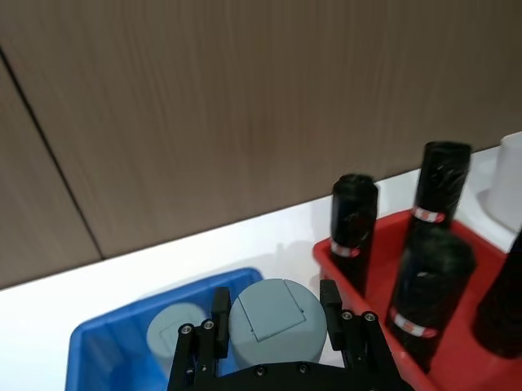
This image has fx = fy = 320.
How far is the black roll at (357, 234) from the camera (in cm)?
29.7
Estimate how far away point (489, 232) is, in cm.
45.7
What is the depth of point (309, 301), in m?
0.165
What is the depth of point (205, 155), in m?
0.433
